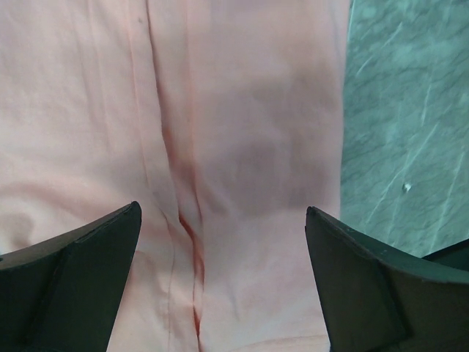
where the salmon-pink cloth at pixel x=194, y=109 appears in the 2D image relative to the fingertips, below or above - above
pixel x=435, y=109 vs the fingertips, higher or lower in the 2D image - higher
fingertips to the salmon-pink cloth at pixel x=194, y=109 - 67 millimetres
